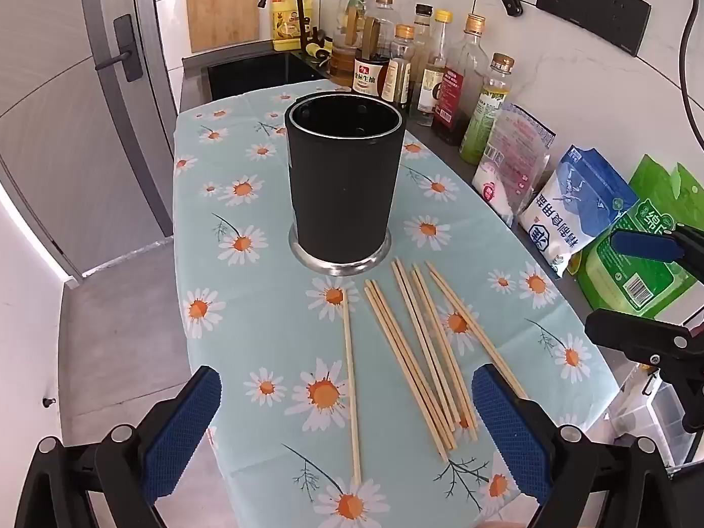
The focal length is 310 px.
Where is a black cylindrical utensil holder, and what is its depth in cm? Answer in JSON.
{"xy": [346, 140], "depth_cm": 21.7}
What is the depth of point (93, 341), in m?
1.13
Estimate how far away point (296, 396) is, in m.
0.27
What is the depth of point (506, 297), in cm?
33.8
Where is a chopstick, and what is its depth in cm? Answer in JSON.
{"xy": [346, 314], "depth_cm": 31.4}
